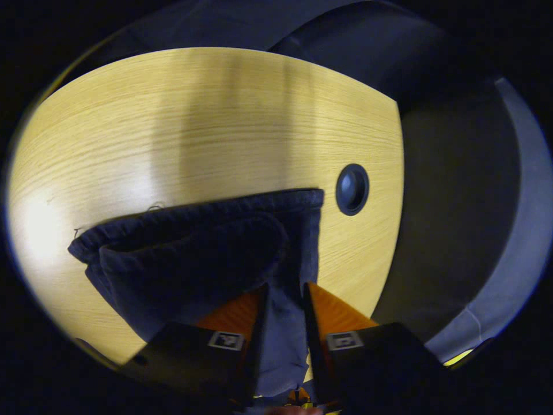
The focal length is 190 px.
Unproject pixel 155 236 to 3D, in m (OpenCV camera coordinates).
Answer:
(-0.097, 0.025, 0.122)

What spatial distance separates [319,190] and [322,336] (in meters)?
0.143

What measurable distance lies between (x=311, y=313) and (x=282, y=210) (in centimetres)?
10.1

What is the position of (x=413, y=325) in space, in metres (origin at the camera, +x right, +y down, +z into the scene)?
(0.316, 0.319, 0.252)

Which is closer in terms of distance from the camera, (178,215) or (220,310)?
(220,310)

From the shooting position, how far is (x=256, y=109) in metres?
0.137

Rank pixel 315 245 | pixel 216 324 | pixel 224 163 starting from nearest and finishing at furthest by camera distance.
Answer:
1. pixel 216 324
2. pixel 224 163
3. pixel 315 245

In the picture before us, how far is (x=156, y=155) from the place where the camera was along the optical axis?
119 millimetres

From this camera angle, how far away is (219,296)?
0.134 m

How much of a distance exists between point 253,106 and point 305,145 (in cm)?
6.5

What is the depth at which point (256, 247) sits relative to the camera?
15.1 centimetres

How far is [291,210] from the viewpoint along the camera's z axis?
0.557 ft

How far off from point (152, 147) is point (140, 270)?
0.356ft

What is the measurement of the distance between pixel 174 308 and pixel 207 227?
8.8cm

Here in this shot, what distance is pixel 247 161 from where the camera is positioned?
0.490 ft

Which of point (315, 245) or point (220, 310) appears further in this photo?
point (315, 245)

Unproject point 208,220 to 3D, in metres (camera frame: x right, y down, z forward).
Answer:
(-0.055, 0.012, 0.142)

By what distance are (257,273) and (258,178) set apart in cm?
9.3

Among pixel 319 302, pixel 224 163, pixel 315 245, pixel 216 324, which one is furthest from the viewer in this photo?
pixel 315 245

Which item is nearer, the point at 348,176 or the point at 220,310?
the point at 220,310

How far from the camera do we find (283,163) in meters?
0.158

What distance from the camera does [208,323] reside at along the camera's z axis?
0.081 m

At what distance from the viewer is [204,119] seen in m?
0.123
